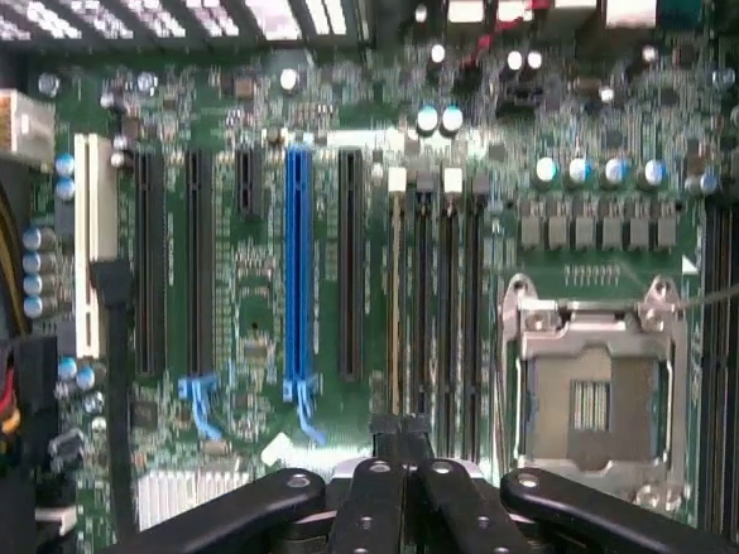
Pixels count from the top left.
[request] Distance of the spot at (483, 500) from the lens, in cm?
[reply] 9.3 centimeters
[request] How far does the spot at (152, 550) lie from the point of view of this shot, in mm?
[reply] 77 millimeters
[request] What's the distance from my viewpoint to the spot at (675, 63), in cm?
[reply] 19.2 centimeters
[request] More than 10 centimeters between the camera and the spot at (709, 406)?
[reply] yes
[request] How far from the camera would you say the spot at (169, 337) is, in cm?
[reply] 20.6 centimeters
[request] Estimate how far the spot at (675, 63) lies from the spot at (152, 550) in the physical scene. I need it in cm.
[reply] 23.0 centimeters
